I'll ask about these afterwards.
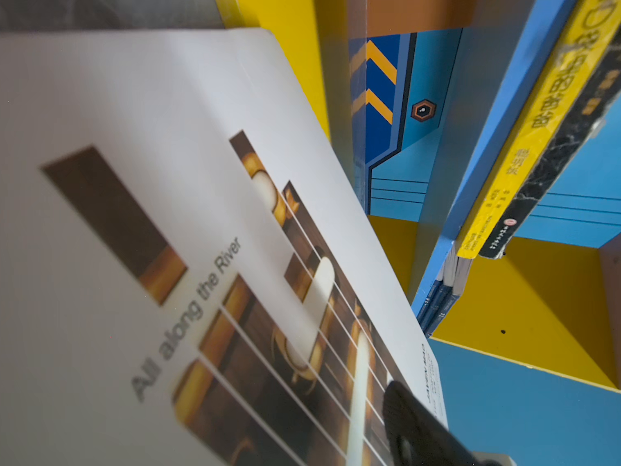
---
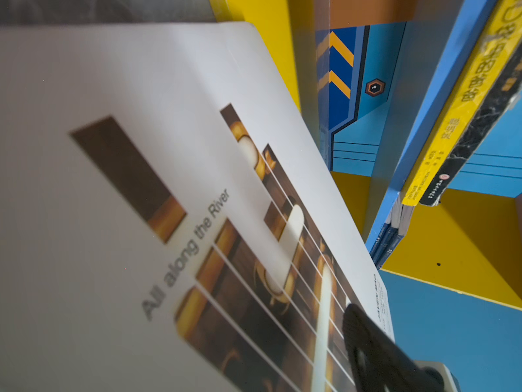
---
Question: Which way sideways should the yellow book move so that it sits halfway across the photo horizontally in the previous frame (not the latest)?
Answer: Left.

